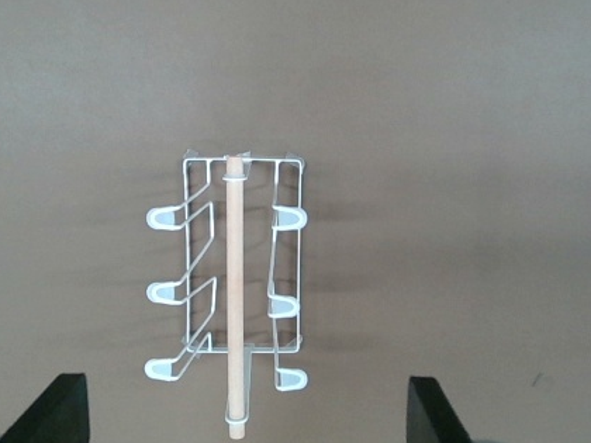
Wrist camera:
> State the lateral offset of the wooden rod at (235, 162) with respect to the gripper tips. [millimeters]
28 millimeters to the left, roughly.
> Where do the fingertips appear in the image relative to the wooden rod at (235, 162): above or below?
In the image, the fingertips are below the wooden rod at (235, 162).
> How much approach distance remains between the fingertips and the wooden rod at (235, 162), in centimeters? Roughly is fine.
The wooden rod at (235, 162): 29 centimeters.
